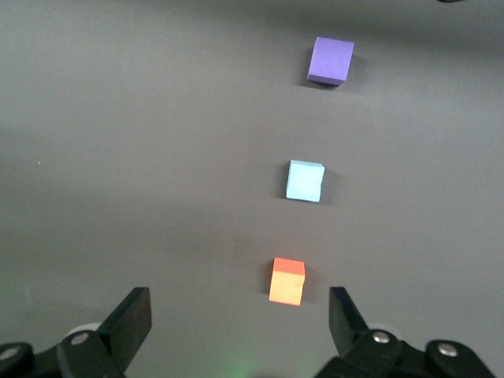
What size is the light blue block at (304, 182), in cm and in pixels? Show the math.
Physical size ≈ 6.5 cm
Edges: (302, 199), (307, 163)
Size in the image = sqrt((307 - 302)^2 + (199 - 163)^2) = 36 px
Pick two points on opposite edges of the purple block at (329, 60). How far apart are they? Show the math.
Physical size ≈ 6.2 cm
Edges: (312, 57), (349, 65)
Size in the image = sqrt((349 - 312)^2 + (65 - 57)^2) = 38 px
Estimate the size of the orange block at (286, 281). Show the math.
Physical size ≈ 8.5 cm
Edges: (284, 303), (290, 260)
Size in the image = sqrt((290 - 284)^2 + (303 - 260)^2) = 43 px
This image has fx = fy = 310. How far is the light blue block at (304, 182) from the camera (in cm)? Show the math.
Depth = focal length * physical size / size in the image = 310 * 6.5 / 36 = 56.0 cm
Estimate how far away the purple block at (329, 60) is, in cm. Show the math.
Depth = focal length * physical size / size in the image = 310 * 6.2 / 38 = 50.6 cm
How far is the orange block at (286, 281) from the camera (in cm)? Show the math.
Depth = focal length * physical size / size in the image = 310 * 8.5 / 43 = 61.3 cm
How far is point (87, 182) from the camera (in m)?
0.645
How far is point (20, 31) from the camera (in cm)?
60.0
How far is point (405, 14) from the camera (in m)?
0.523
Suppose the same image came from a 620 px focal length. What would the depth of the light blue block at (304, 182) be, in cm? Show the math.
Depth = focal length * physical size / size in the image = 620 * 6.5 / 36 = 111.9 cm
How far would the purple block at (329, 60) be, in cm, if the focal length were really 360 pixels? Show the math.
Depth = focal length * physical size / size in the image = 360 * 6.2 / 38 = 58.7 cm
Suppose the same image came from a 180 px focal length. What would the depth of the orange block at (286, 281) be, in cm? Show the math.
Depth = focal length * physical size / size in the image = 180 * 8.5 / 43 = 35.6 cm
